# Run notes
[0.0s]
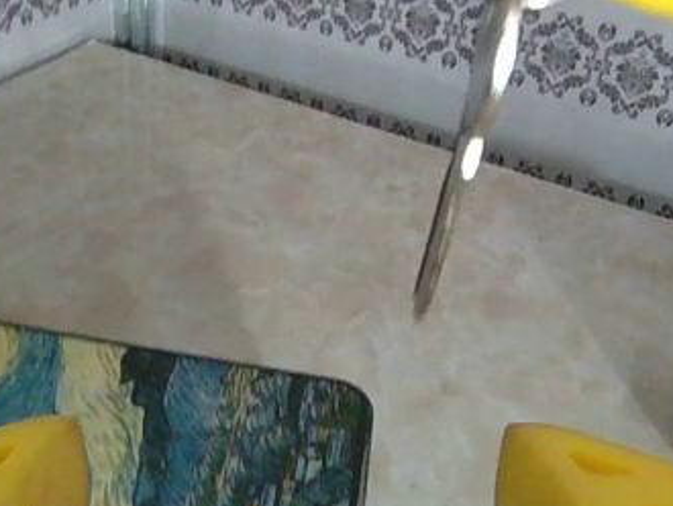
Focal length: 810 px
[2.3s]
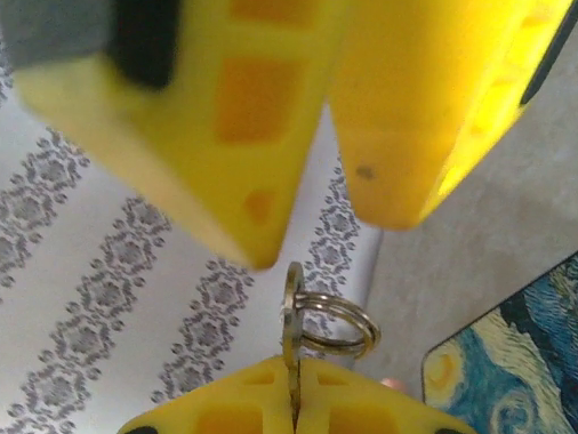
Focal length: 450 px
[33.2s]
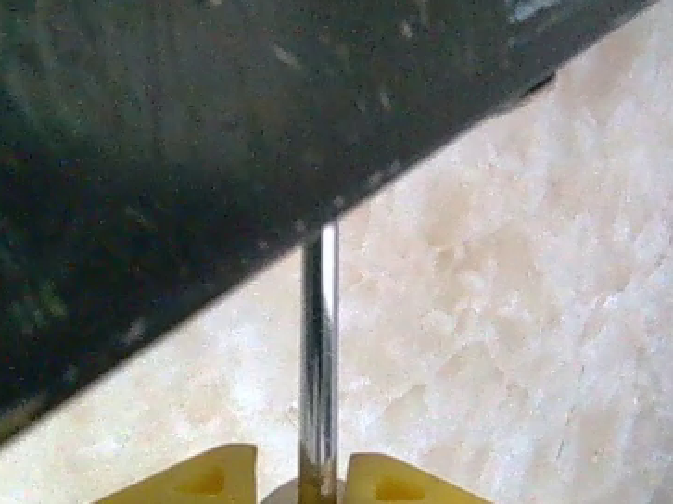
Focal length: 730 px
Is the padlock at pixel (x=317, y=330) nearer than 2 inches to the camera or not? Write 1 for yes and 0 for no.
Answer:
0
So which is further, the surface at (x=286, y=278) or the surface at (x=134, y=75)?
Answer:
The surface at (x=286, y=278) is the more distant one.
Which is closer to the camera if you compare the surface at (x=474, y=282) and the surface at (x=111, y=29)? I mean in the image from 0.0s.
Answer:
The surface at (x=474, y=282) is nearer.
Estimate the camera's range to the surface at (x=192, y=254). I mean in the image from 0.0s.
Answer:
Approximately 19.7 inches.
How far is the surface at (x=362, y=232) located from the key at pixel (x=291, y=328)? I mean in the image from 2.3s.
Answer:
About 25.6 inches, straight-line.
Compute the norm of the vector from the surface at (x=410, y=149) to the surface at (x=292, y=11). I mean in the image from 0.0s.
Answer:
About 7.7 inches apart.
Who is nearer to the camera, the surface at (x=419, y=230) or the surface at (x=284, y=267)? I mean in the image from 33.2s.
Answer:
It's the surface at (x=284, y=267).
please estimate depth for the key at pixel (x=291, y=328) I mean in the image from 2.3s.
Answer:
About 3.4 inches.
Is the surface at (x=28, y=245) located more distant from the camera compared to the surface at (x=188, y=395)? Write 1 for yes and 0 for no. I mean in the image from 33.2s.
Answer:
0
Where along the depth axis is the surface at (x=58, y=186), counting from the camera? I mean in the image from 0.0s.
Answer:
The depth is 21.5 inches.
